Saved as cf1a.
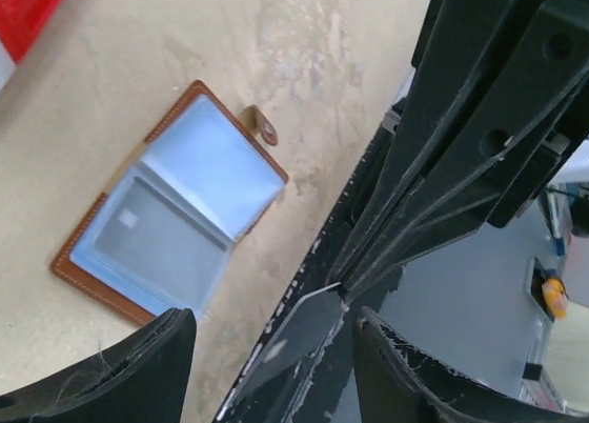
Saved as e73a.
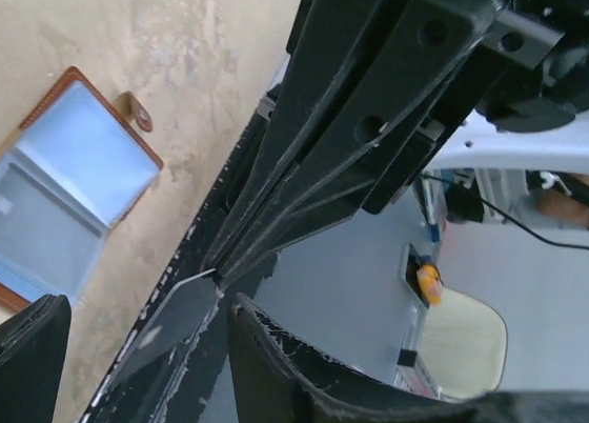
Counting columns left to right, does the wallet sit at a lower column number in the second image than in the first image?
yes

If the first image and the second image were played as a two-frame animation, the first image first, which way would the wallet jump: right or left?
left

